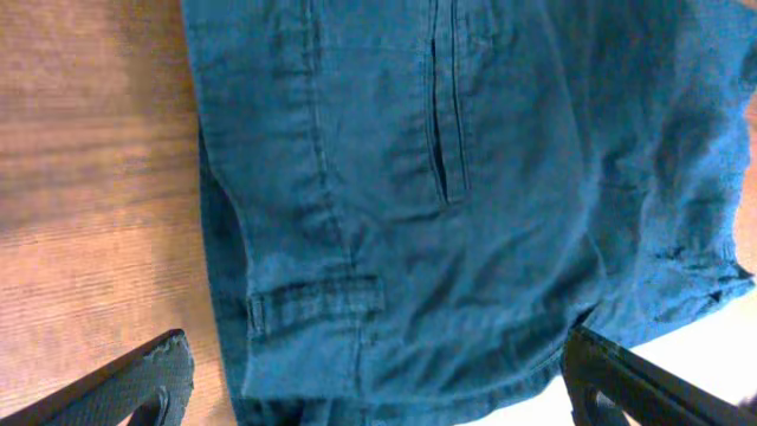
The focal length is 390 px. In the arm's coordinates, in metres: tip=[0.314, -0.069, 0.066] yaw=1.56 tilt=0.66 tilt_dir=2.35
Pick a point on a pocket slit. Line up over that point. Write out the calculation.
Pocket slit: pixel (447, 130)
Where the gripper would land: (298, 297)
Gap right in the image ≈ 0.067 m
Gap up in the image ≈ 0.073 m
Image right, in the arm's axes = (cos(yaw), sin(yaw)) = (cos(1.56), sin(1.56)) = (0.011, 1.000)
Image up, in the arm's axes = (-sin(yaw), cos(yaw)) = (-1.000, 0.011)
Move = gap right * image right + gap up * image up = 0.067 * (0.011, 1.000) + 0.073 * (-1.000, 0.011) = (-0.072, 0.068) m
Target = tip + move = (0.314, -0.069) + (-0.072, 0.068) = (0.242, -0.001) m
Length of the move = sqrt((-0.072)^2 + 0.068^2) = 0.099 m
Lined up before the move (within 0.02 m)? 0.099 >= 0.02, so no
